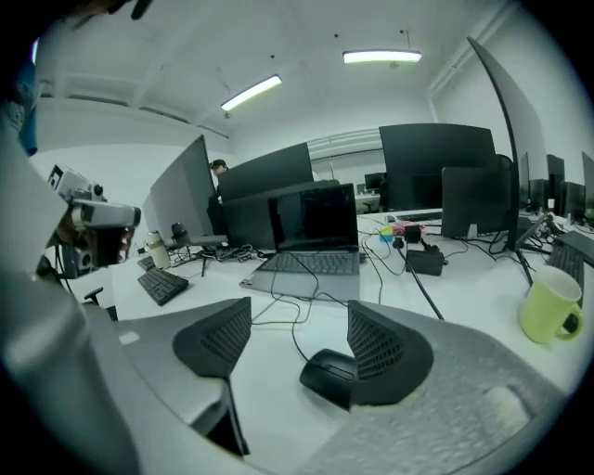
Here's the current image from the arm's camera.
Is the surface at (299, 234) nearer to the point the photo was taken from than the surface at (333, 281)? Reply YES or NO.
NO
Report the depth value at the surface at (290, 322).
23.0 cm
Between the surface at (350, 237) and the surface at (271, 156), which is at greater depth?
The surface at (271, 156)
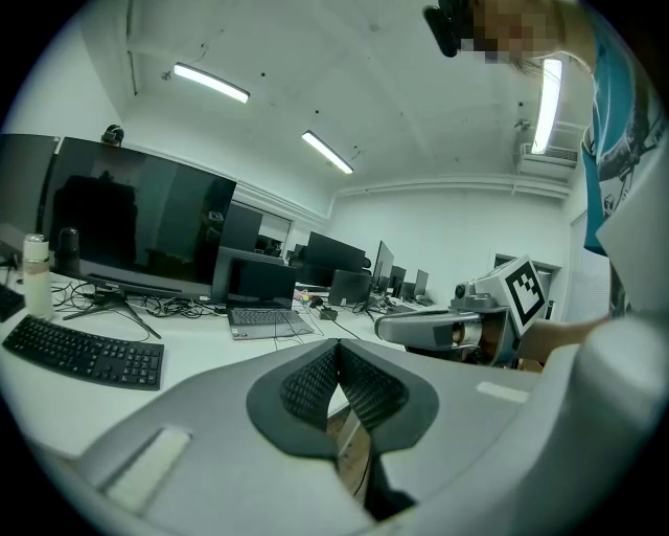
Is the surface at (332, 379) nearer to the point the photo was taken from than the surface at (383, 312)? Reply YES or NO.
YES
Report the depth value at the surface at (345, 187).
389.5 cm
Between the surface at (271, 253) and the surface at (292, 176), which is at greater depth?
The surface at (292, 176)
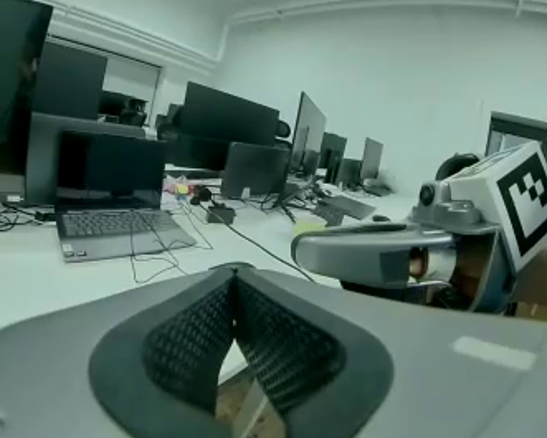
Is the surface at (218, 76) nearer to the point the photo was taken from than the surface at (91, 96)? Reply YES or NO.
NO
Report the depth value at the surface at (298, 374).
8.1 cm
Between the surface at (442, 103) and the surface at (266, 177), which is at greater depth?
The surface at (442, 103)
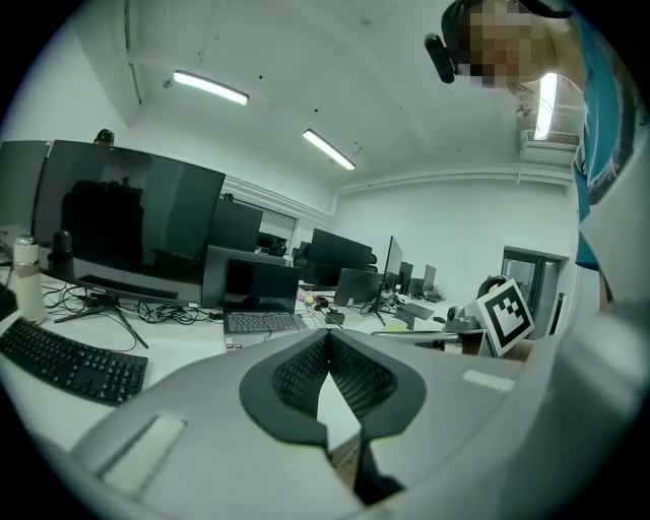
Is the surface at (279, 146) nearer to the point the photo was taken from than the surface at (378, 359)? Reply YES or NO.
NO
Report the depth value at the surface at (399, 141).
226.4 cm
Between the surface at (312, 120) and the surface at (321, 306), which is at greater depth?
The surface at (312, 120)
